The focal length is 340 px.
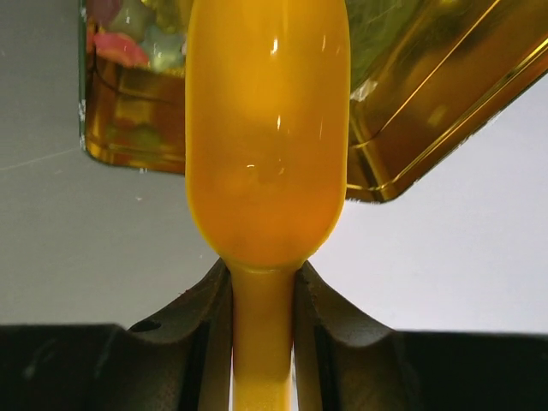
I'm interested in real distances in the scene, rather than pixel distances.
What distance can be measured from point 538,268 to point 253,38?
433 millimetres

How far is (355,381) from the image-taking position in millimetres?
49

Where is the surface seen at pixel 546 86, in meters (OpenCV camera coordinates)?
(0.281, -0.125, 0.342)

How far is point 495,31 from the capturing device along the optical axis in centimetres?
15.1

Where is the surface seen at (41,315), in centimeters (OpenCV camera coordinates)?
(-24.6, 11.3, 35.1)

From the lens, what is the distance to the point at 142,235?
1.061ft

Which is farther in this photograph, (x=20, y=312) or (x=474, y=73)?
(x=20, y=312)

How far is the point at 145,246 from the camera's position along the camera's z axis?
1.137 ft

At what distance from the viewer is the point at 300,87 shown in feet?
0.34

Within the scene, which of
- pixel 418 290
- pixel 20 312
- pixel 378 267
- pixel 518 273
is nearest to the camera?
pixel 20 312

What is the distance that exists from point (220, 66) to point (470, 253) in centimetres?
43.8

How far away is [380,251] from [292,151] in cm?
46.7

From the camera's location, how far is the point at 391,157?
20.4cm

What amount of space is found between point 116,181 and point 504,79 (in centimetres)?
24.2

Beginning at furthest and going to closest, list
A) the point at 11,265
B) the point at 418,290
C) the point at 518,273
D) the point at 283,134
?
the point at 418,290 > the point at 518,273 > the point at 11,265 > the point at 283,134

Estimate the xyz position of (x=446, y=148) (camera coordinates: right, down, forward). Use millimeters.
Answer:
(90, -31, 175)

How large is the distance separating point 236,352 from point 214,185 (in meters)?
0.06

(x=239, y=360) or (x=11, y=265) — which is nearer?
(x=239, y=360)

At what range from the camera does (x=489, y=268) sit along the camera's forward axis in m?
0.42

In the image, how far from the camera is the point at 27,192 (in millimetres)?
209

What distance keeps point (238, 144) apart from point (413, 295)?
1.587 ft

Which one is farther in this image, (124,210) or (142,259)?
(142,259)

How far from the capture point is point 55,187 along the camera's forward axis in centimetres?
21.8
